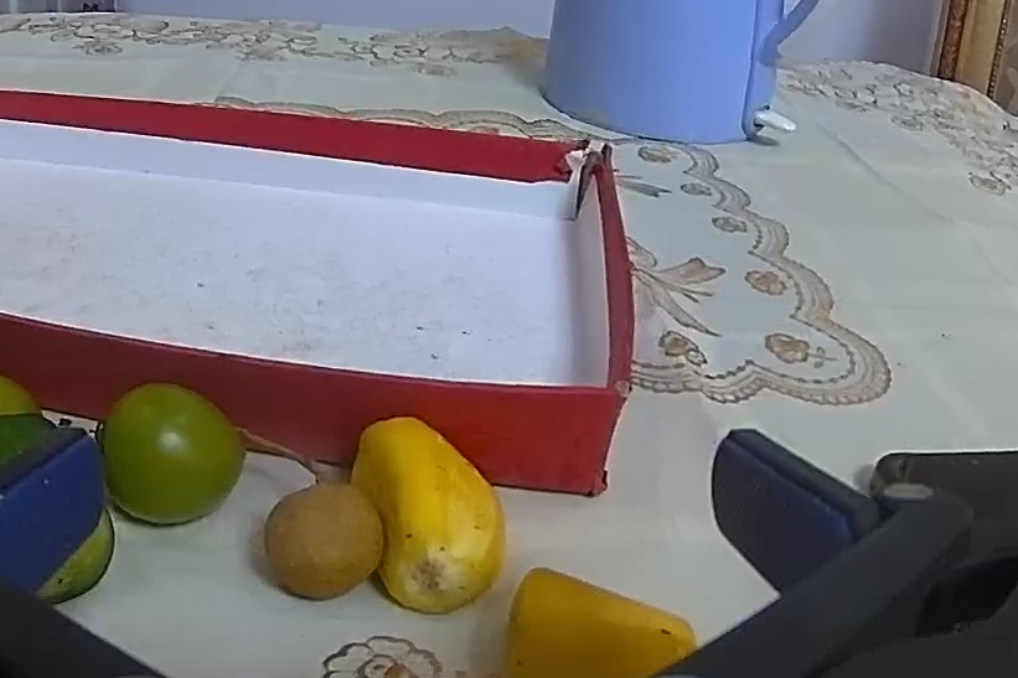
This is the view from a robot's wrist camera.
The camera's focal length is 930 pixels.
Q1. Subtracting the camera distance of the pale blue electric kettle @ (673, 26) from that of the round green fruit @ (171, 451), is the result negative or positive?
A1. negative

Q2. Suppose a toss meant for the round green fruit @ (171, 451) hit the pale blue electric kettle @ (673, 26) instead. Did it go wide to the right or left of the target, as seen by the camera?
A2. right

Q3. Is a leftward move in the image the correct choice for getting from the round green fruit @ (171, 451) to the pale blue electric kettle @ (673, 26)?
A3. no

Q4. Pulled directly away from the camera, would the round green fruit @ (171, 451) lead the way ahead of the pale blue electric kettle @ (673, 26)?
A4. no

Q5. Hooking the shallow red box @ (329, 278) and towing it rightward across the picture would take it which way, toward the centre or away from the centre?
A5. toward the centre

